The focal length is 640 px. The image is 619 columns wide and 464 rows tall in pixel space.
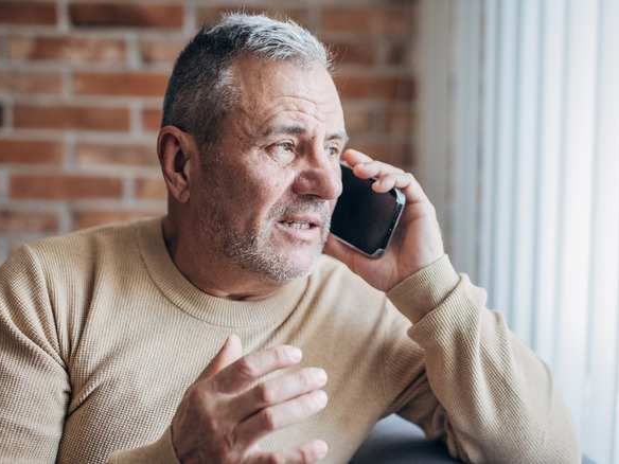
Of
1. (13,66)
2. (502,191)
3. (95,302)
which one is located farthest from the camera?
(13,66)

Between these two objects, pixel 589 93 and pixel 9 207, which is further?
pixel 9 207

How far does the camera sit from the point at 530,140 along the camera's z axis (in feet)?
4.50

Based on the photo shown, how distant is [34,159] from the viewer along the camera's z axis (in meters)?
1.86

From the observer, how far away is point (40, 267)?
1.04 metres

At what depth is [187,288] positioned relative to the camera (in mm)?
1098

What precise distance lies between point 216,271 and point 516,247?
705 millimetres

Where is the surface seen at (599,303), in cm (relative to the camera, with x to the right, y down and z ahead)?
(50, 12, 112)

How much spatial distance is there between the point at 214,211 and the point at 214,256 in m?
0.08

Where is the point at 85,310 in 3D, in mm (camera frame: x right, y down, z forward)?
(-365, 129, 1036)

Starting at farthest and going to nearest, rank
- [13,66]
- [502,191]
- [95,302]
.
[13,66]
[502,191]
[95,302]

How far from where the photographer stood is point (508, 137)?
1476 mm

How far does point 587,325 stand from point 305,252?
0.52 meters

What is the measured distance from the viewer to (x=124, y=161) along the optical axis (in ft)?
6.23

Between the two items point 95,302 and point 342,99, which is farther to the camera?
point 342,99

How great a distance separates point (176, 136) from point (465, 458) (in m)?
0.74

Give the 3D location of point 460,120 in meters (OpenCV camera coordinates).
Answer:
(0.41, -0.30, 1.76)

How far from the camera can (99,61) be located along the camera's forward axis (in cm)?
186

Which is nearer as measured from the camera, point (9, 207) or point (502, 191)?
point (502, 191)

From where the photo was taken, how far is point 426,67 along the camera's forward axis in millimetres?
1950

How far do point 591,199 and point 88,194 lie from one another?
1.38m

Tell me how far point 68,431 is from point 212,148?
50 centimetres

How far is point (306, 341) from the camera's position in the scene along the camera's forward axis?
114 cm
